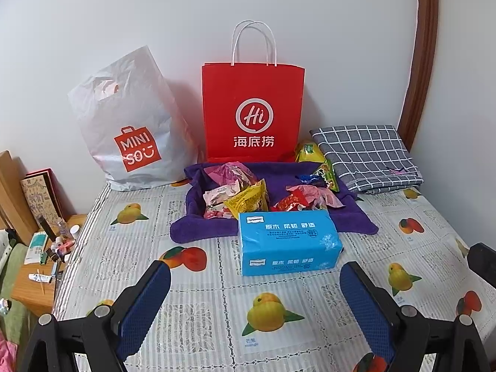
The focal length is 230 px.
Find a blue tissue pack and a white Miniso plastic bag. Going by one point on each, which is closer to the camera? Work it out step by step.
Blue tissue pack: pixel (278, 242), depth ≈ 32.4 cm
White Miniso plastic bag: pixel (134, 130), depth ≈ 41.3 cm
Depths: 32.4 < 41.3
Answer: blue tissue pack
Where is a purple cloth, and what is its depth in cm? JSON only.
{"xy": [348, 218], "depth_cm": 41.1}
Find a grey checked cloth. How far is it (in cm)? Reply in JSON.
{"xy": [369, 158], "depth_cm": 60.4}
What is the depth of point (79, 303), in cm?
25.8
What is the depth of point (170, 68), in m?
0.475
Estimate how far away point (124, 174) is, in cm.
46.4
